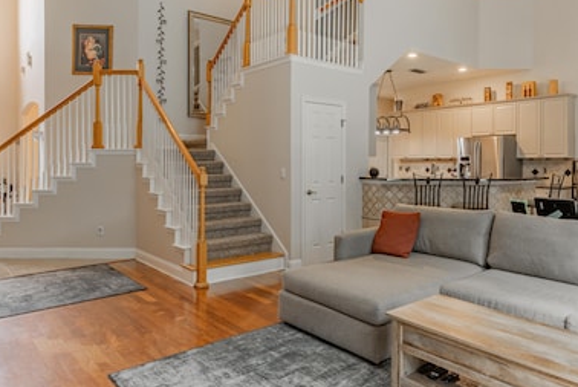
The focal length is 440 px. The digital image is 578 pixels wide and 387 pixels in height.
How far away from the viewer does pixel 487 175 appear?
7362 millimetres

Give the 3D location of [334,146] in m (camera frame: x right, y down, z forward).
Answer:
(0.63, -0.65, 5.90)

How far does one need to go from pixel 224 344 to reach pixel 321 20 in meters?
4.31

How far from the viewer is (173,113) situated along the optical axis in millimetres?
7647

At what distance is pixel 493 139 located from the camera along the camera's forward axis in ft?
23.8

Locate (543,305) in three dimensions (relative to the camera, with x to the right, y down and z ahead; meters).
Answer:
(1.57, 0.69, 2.57)

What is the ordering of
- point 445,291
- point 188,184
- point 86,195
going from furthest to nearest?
point 86,195, point 188,184, point 445,291

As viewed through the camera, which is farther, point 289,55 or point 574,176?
point 574,176

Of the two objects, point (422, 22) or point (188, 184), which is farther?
point (422, 22)

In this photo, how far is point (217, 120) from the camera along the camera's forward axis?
6.91 metres

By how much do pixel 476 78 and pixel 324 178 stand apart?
4586 mm

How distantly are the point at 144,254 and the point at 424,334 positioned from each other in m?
4.67

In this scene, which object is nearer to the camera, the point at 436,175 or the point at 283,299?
the point at 283,299

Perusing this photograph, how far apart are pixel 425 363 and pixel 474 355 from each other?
23.9 inches

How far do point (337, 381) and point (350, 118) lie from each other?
158 inches

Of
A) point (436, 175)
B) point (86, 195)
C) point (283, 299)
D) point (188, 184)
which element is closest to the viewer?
point (283, 299)

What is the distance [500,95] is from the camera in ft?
26.0

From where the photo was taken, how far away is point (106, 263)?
6.19 meters

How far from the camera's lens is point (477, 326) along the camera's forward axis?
2237 mm

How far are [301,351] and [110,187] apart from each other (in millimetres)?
4304

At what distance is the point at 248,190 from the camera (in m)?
6.25

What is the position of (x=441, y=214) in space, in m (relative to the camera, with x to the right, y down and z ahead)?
(1.40, 0.19, 3.89)

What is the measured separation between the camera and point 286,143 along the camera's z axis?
5517 mm
